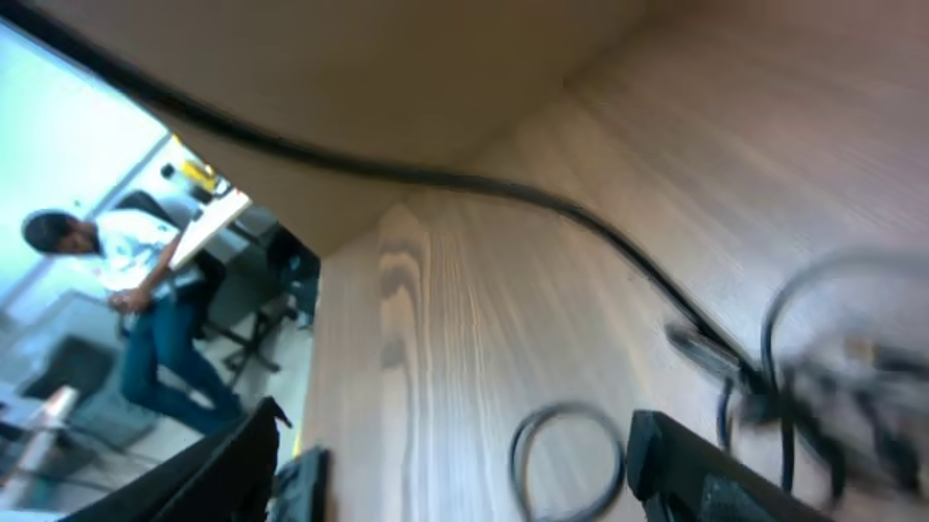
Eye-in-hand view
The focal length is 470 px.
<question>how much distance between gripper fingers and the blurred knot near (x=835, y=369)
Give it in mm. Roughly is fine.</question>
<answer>317 millimetres</answer>
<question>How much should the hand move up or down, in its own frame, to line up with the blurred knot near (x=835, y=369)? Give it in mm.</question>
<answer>down by 116 millimetres</answer>
